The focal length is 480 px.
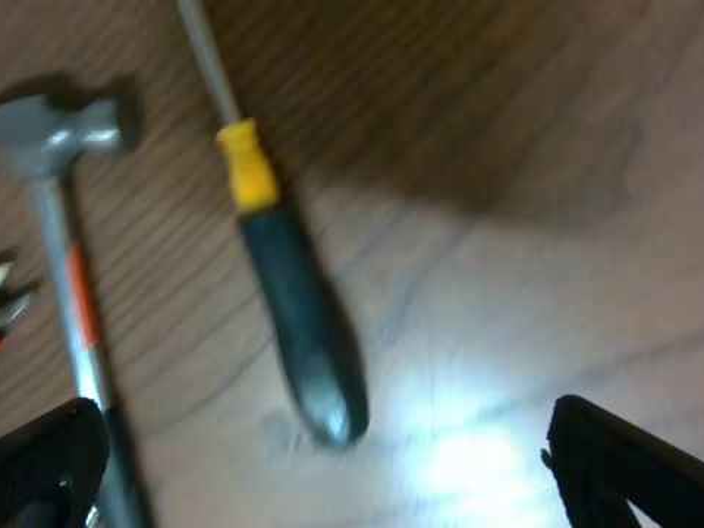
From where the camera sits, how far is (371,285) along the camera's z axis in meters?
0.15

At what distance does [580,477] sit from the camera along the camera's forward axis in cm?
8.8

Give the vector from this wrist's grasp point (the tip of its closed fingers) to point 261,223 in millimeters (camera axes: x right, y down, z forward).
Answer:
(-18, -45, 34)

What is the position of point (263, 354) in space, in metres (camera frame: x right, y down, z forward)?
(-0.029, 0.029, 0.154)

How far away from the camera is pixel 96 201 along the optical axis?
0.476ft

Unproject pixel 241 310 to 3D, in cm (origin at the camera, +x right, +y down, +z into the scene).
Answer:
(-3.6, 1.5, 15.1)

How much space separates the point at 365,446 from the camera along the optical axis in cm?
16.0

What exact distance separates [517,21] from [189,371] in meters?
0.14

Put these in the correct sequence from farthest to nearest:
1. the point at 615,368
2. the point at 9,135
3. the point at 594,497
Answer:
the point at 615,368 → the point at 9,135 → the point at 594,497

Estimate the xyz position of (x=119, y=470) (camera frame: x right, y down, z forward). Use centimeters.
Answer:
(-8.2, 7.3, 16.2)

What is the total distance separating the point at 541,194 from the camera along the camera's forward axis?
0.14m

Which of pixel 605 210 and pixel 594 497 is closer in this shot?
pixel 594 497

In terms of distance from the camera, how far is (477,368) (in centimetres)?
15.1

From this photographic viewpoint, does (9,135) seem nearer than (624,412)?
Yes

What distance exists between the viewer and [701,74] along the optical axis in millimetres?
127

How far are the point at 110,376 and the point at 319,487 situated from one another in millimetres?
82

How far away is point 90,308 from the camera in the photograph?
0.15m

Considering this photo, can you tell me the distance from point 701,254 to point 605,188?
0.109ft

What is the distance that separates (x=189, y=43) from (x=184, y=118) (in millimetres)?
21

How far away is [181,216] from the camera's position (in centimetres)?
14.5

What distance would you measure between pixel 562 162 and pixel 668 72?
0.03 m

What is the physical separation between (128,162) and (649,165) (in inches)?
5.87

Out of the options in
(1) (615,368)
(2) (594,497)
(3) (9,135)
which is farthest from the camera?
(1) (615,368)

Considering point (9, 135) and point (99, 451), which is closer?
point (99, 451)

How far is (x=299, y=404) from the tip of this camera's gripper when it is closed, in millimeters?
45

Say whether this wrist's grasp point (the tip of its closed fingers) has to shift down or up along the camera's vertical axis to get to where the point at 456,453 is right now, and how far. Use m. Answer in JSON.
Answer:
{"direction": "down", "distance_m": 0.028}

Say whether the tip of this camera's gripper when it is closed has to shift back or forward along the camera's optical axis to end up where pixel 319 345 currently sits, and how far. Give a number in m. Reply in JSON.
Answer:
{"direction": "forward", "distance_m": 0.041}
